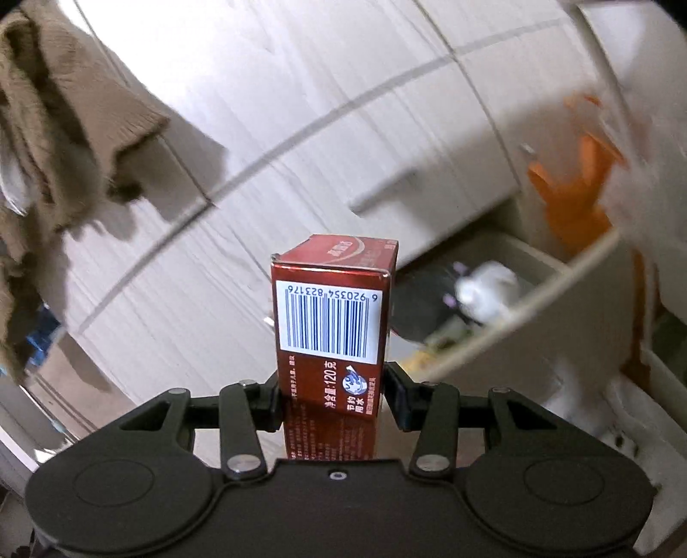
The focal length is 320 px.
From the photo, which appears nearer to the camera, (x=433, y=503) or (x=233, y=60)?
(x=433, y=503)

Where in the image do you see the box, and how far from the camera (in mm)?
(332, 317), 88 mm

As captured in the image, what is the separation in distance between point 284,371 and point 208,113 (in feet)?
1.097

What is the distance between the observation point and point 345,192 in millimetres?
348

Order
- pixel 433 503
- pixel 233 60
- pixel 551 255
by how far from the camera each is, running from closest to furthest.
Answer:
pixel 433 503 < pixel 233 60 < pixel 551 255

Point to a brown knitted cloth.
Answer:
[56,112]

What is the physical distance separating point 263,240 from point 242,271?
0.049 metres

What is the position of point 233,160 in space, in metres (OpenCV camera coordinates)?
(-0.123, -0.157, 0.318)

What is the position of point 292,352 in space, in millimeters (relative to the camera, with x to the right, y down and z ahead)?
(-15, 17, 95)

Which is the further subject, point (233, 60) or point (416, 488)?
point (233, 60)

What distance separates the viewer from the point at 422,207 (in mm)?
368

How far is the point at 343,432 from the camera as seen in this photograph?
101 mm

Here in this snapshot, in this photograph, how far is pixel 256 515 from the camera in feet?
0.139

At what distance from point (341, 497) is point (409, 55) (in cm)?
40.2

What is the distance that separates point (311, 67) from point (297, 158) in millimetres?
112

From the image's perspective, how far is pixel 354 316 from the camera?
87mm

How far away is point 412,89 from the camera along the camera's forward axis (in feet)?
0.978

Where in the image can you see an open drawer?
[507, 326]

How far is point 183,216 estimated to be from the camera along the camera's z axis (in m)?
0.342

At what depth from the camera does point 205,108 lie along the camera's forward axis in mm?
288
